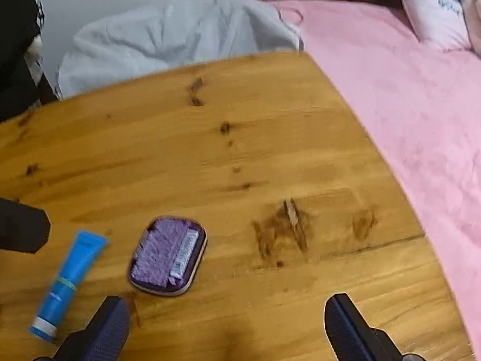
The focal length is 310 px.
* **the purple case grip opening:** 1.8 in
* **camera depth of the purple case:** 8.1 in
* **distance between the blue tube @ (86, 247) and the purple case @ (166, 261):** 2.9 in
